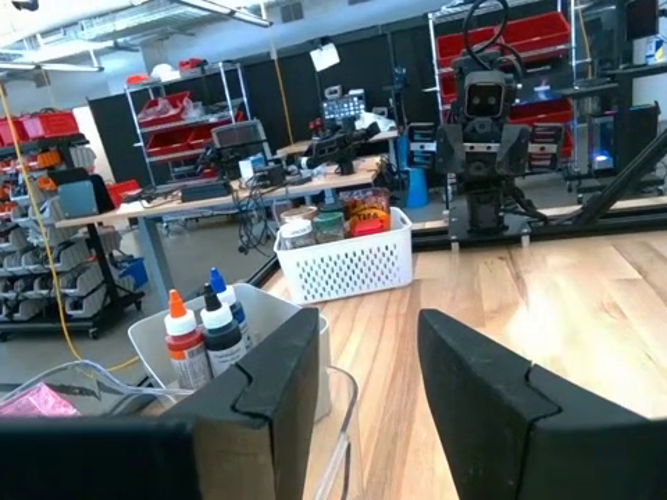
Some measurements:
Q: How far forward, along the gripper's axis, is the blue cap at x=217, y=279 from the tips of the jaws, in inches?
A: The blue cap at x=217, y=279: 12.7 inches.
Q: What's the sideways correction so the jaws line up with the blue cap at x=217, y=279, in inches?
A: It comes to 4.9 inches to the left.
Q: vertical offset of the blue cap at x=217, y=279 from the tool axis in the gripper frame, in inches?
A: Move 4.9 inches down.
